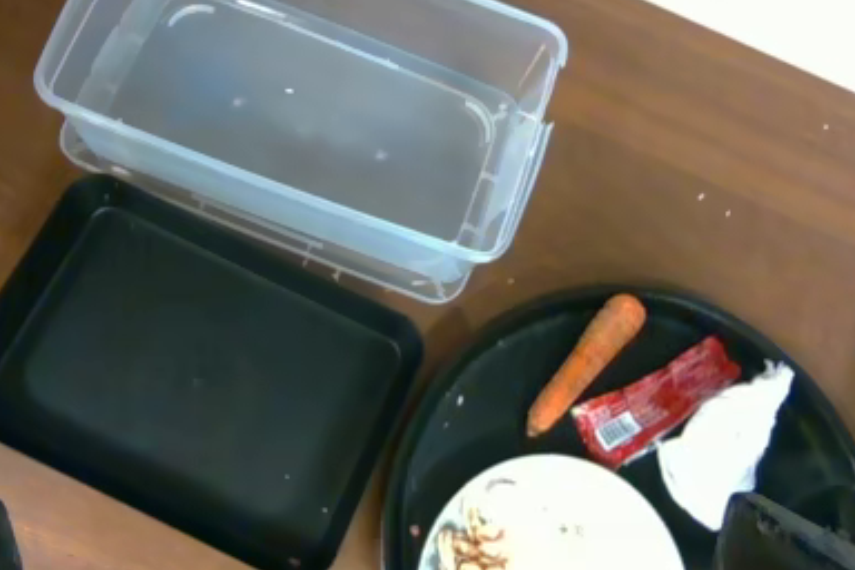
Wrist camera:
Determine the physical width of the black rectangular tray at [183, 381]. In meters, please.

0.20 m.

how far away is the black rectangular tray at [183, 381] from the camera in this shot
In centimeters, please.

50 cm.

